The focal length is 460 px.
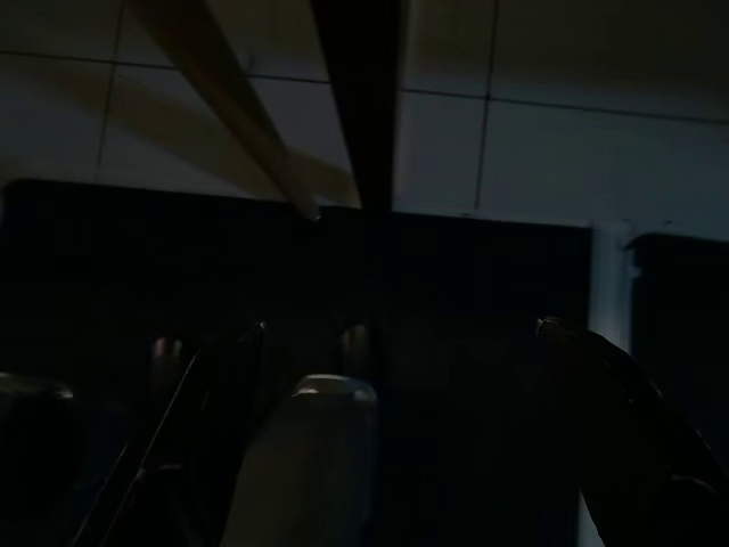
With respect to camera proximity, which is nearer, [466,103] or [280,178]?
[280,178]

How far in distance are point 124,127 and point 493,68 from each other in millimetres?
603

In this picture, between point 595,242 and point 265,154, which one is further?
point 595,242

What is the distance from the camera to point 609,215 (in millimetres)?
684

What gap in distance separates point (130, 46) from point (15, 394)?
0.64 meters

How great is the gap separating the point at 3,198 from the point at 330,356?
1.966ft

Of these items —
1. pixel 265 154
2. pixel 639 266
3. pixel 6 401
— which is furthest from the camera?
pixel 639 266

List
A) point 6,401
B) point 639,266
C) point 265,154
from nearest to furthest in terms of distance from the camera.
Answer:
1. point 6,401
2. point 265,154
3. point 639,266

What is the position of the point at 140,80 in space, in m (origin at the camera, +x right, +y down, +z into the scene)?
(-0.370, -0.310, 0.753)

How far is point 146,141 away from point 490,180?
21.73 inches

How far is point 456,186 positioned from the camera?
2.302ft

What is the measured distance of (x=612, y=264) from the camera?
2.213 feet

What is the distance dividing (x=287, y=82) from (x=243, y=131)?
32.2cm

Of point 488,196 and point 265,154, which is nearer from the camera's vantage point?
point 265,154

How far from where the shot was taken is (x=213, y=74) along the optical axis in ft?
1.21

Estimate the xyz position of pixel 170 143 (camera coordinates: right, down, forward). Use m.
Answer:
(-0.313, -0.201, 0.736)

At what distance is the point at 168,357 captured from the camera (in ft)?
2.25

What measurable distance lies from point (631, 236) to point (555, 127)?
0.662ft

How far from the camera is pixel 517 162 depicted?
703 mm

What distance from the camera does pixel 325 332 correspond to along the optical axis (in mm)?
682

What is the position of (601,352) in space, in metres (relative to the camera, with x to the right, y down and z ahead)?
(0.045, 0.016, 0.087)

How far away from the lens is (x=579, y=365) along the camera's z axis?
91 millimetres

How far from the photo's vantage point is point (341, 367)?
0.67 meters
